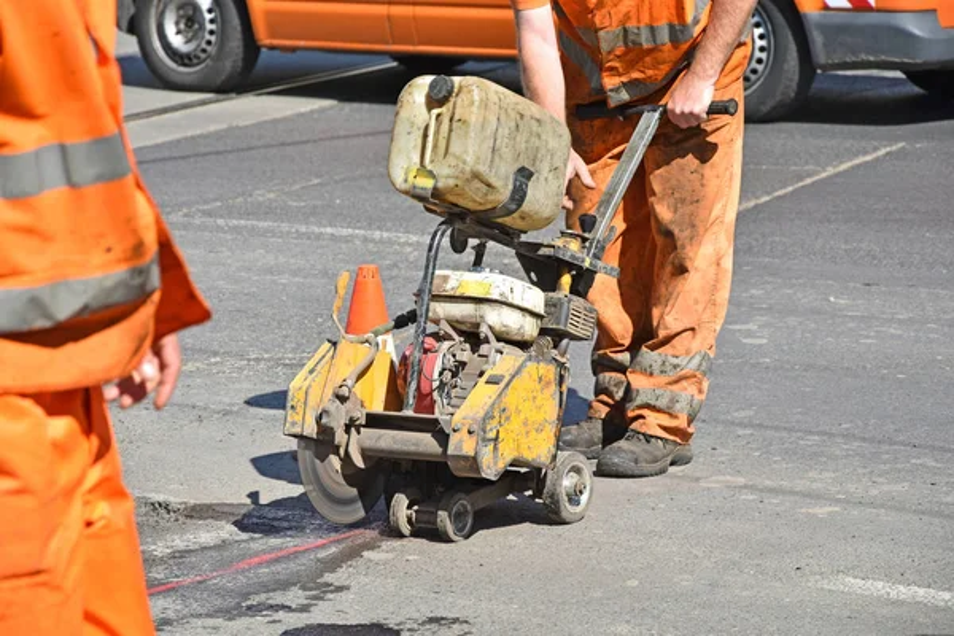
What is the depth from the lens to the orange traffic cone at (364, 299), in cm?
1160.9
